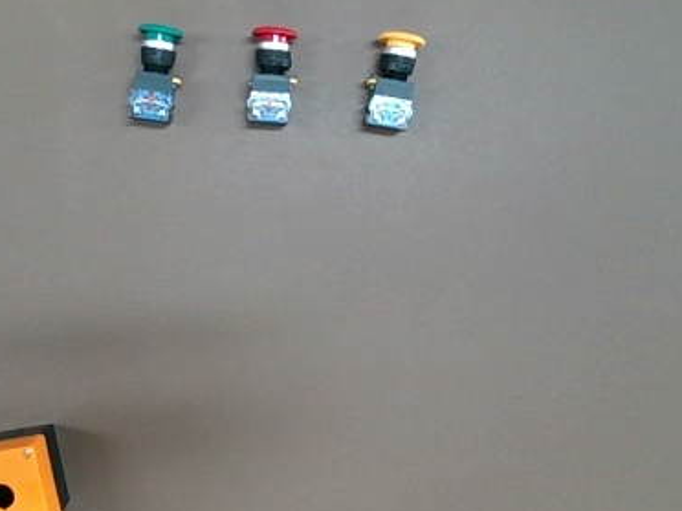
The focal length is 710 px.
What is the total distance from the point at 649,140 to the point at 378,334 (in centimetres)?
29.4

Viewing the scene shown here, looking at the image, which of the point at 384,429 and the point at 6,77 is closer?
the point at 6,77

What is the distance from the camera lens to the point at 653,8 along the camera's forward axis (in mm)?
659

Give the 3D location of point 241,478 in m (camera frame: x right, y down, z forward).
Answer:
(-0.093, 0.208, 0.645)

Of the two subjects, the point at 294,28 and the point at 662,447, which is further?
the point at 662,447

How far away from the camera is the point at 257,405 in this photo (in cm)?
64.2

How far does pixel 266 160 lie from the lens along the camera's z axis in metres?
0.627

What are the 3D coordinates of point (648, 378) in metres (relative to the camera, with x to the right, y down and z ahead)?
(0.279, 0.114, 0.685)

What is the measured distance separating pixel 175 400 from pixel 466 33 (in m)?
0.414

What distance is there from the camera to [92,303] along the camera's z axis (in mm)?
616

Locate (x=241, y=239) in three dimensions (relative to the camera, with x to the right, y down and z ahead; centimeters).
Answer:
(-9.0, -1.4, 62.9)

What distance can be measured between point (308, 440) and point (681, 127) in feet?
1.419

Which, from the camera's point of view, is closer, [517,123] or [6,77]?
[6,77]

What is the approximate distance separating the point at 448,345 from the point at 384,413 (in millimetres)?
85

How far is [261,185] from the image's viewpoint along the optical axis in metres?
0.628

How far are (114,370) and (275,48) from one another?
316 millimetres

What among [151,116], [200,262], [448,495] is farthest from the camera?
[448,495]

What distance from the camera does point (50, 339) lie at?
2.011 feet

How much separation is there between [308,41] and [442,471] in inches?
16.08

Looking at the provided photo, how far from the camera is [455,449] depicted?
668 mm

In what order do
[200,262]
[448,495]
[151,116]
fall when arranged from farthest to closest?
1. [448,495]
2. [200,262]
3. [151,116]

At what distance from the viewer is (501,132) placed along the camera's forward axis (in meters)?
0.652

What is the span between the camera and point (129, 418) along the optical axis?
2.058 ft
